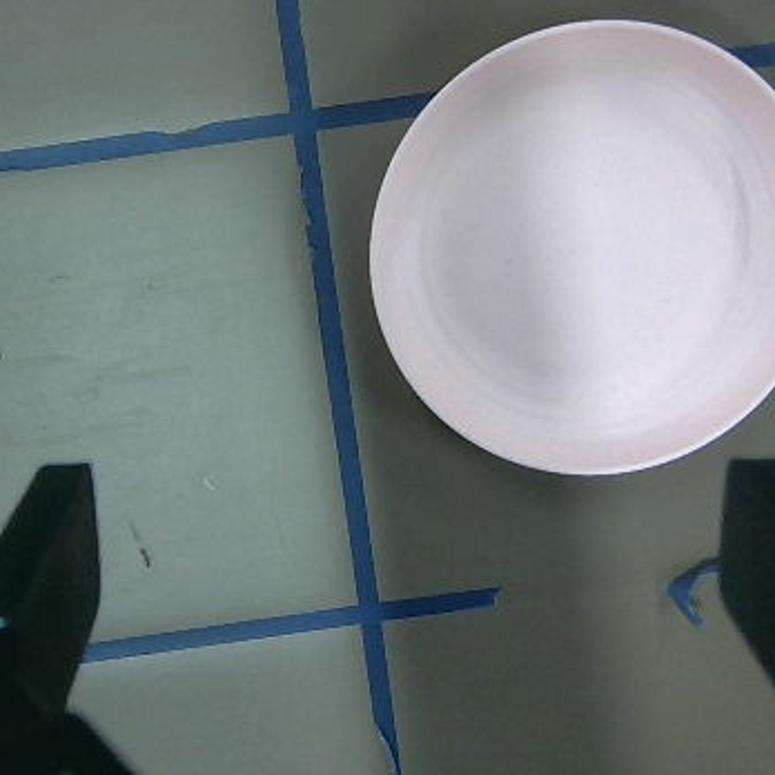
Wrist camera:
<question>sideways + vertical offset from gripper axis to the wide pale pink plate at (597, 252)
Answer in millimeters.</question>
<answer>Move 101 mm to the right and 33 mm down.</answer>
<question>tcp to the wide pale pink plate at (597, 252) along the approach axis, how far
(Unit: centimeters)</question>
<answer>Something like 31.4 cm.</answer>
